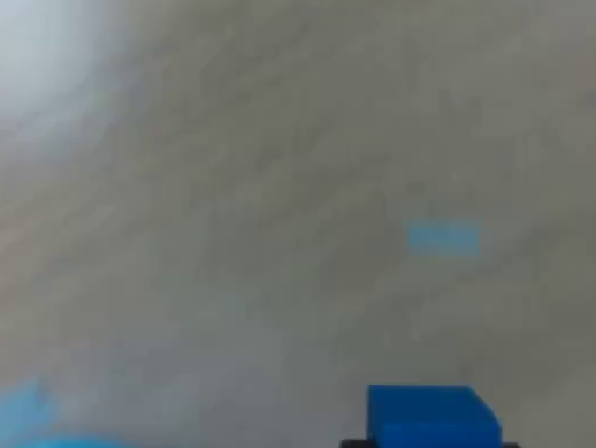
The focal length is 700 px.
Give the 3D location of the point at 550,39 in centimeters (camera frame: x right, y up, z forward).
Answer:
(7.7, 5.6, 21.8)

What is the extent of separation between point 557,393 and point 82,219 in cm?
17.0

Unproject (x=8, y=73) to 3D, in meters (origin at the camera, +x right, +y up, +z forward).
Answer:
(-0.088, 0.046, 0.215)

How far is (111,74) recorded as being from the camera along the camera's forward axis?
0.216m

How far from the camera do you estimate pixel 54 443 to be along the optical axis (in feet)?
0.793

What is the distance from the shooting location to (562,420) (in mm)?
245

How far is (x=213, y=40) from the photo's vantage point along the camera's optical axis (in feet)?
0.705

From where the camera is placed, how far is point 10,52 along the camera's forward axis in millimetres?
214

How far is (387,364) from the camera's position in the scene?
239 mm

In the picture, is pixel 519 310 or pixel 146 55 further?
pixel 519 310

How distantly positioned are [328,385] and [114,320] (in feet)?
0.247

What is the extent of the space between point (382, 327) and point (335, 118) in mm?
72

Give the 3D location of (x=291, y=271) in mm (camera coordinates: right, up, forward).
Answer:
(-2, -16, 231)

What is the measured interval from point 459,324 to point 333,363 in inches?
1.75

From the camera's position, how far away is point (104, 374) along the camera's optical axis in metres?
0.237

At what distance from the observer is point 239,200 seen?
22.6 centimetres

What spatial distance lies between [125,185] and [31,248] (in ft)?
0.122

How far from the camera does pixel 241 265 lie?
23.0 cm

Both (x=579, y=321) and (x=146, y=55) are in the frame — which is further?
(x=579, y=321)

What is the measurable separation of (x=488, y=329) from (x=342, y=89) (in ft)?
0.309
